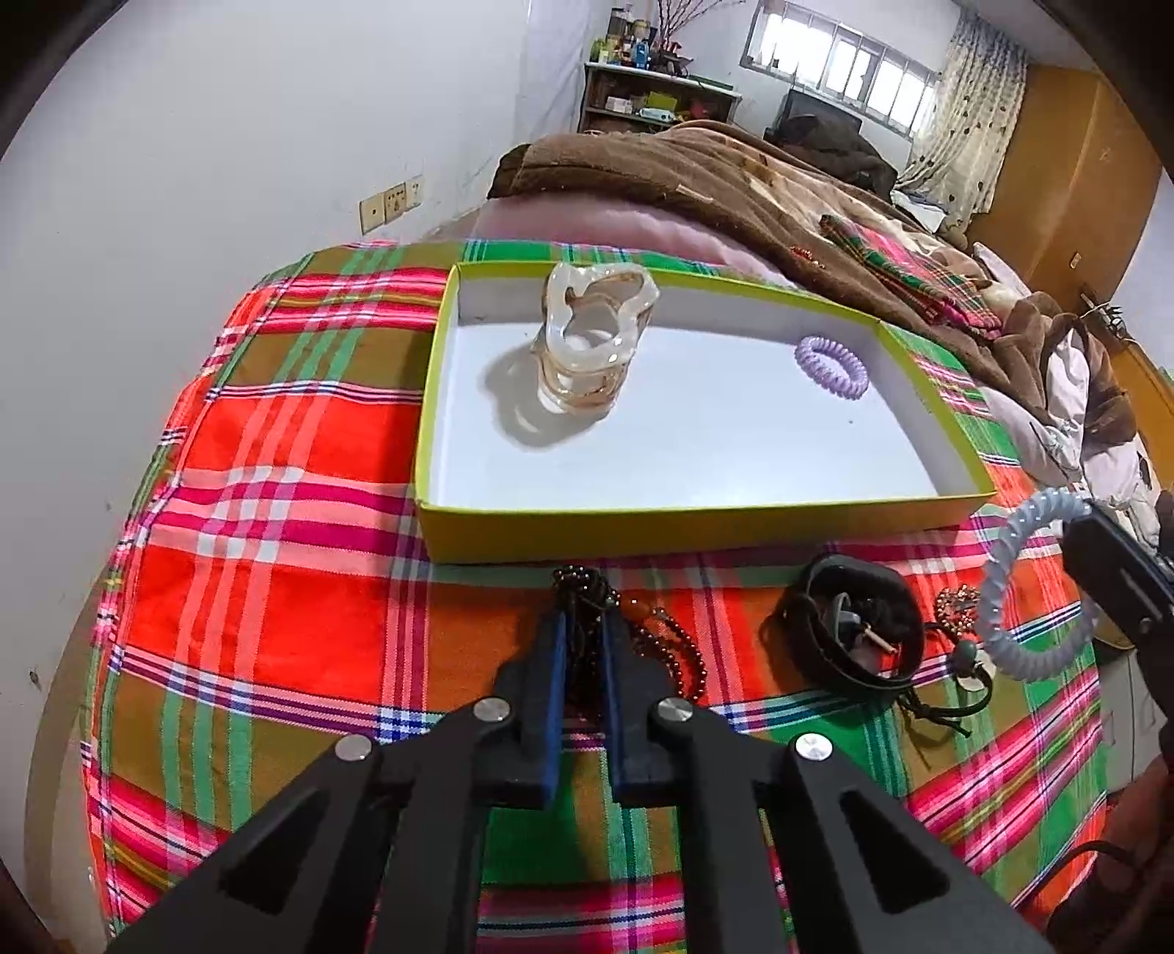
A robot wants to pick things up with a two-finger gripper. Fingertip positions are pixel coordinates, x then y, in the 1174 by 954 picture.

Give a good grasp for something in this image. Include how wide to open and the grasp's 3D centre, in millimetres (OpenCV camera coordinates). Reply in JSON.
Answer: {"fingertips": [[523, 317], [660, 359]], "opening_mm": 67, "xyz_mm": [5, -77, 197]}

